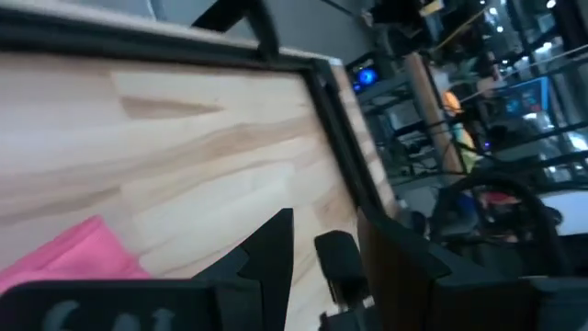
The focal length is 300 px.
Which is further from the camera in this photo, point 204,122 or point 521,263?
point 521,263

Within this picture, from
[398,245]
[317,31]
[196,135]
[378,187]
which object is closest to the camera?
[398,245]

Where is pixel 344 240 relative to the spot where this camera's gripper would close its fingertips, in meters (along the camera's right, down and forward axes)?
(0.024, 0.031, 0.099)

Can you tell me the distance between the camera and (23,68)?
0.184 m

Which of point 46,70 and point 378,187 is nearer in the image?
point 46,70

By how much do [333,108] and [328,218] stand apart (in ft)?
0.636

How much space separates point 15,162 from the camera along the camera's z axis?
0.167 metres

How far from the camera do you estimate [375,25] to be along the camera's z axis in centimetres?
332.3

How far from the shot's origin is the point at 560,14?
305.3 centimetres

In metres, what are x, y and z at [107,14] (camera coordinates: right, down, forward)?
(-0.149, -0.122, 0.231)

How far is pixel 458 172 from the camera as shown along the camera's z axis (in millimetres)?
1541

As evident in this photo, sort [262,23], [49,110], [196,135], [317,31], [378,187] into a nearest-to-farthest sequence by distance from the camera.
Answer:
[49,110]
[196,135]
[262,23]
[378,187]
[317,31]

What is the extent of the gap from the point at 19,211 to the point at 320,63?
43.8 cm

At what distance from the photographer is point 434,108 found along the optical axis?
1.526m

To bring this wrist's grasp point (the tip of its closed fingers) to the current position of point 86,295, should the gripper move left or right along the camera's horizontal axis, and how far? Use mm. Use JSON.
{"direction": "left", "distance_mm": 35}

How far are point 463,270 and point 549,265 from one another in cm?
44.1

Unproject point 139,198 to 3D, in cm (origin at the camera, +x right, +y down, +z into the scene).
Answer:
(-11.5, 2.1, 21.6)

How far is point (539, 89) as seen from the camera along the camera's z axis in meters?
2.290

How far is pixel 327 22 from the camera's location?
2.968 m

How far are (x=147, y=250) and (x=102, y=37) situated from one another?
0.160 m

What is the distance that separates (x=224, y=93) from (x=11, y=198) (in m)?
0.205

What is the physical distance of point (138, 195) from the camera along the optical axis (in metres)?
0.216

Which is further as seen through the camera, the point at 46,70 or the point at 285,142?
the point at 285,142

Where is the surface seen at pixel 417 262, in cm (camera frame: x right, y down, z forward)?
(2.6, 2.0, 6.5)

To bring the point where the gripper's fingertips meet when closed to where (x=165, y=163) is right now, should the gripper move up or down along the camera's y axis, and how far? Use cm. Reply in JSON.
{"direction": "up", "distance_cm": 2.4}

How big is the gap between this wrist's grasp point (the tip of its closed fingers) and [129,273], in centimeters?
15.4

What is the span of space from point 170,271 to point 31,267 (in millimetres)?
81
